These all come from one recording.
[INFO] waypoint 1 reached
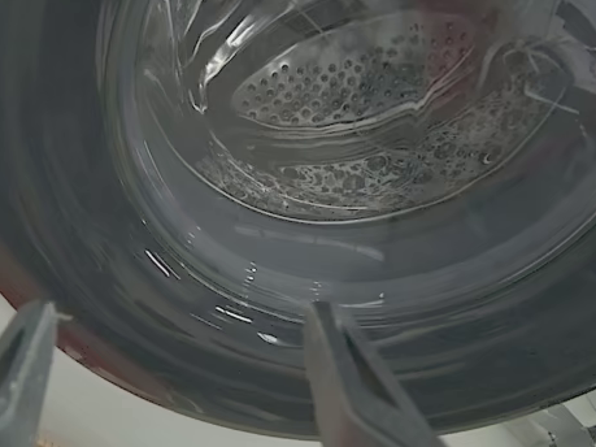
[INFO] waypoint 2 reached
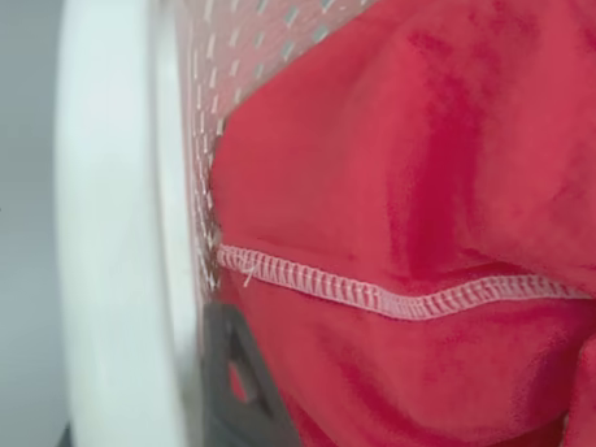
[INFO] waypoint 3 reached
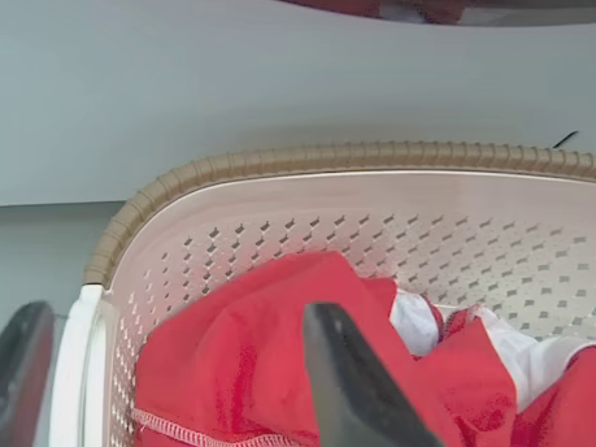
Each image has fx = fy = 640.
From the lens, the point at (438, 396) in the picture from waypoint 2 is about 17.1cm away.
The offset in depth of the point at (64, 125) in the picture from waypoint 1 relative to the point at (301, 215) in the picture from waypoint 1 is -9.4cm.
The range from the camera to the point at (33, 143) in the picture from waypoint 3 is 30.7cm.
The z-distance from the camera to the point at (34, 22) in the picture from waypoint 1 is 30.2cm.
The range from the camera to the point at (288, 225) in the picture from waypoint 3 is 29.7cm.
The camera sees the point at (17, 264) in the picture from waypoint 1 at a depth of 36.3cm.
